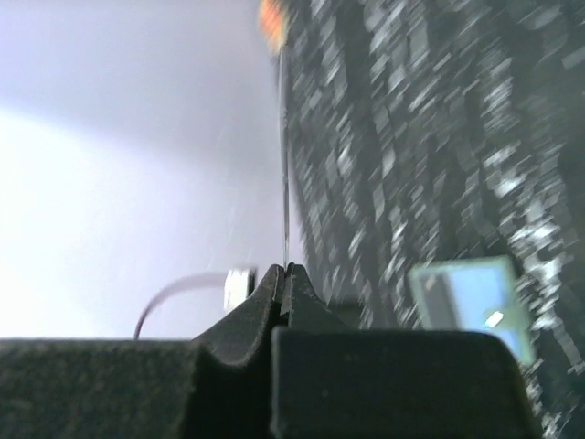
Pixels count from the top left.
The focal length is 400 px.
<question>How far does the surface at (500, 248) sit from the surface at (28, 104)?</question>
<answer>82 centimeters</answer>
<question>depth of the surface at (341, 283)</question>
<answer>77 centimeters</answer>
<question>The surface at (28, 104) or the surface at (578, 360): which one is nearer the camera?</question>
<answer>the surface at (578, 360)</answer>
